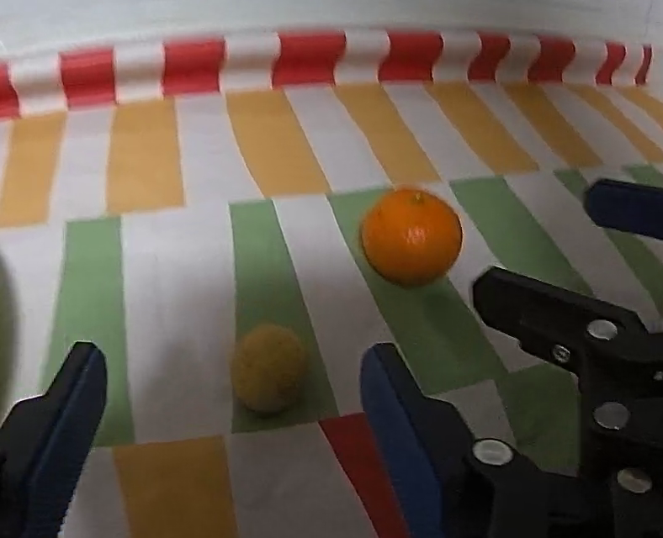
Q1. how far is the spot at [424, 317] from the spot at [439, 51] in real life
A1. about 0.212 m

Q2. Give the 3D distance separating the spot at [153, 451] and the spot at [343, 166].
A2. about 0.174 m

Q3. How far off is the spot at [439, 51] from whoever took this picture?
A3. about 0.332 m

